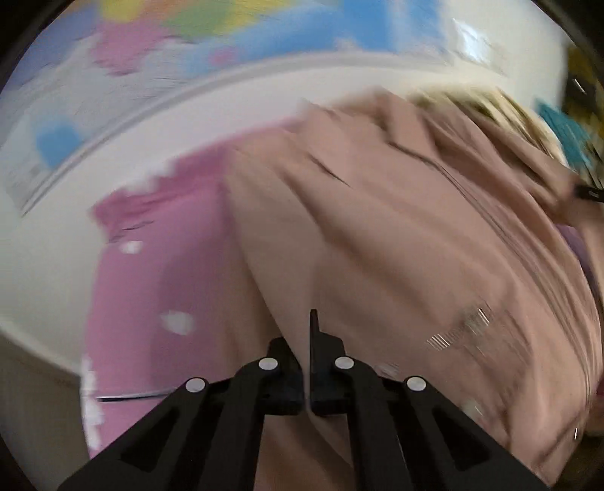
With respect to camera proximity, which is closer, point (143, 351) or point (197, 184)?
point (143, 351)

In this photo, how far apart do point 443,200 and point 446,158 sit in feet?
0.392

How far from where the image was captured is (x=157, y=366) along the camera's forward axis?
175 millimetres

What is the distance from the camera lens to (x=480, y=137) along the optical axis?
0.259m

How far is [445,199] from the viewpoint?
239mm

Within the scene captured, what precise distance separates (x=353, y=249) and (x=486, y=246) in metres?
0.162

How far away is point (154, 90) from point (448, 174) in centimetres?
44.0

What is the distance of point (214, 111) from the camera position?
274 millimetres

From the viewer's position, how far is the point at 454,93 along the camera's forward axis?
1.066ft

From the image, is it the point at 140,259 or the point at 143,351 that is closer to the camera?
the point at 143,351

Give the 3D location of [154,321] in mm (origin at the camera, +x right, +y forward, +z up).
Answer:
(-158, 204, -67)

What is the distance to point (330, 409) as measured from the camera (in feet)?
0.210

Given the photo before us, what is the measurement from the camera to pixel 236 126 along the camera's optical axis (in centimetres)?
30.5

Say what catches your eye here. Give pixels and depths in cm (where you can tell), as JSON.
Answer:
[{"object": "pink sheet", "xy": [143, 286], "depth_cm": 23.1}, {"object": "pink garment", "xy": [396, 234]}, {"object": "map", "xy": [234, 27]}]

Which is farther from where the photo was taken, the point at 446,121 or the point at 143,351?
the point at 446,121

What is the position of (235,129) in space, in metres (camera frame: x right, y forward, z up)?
(-0.104, 0.308, 0.199)

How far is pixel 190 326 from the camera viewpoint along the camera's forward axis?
0.198 metres

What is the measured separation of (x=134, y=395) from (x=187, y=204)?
273 millimetres
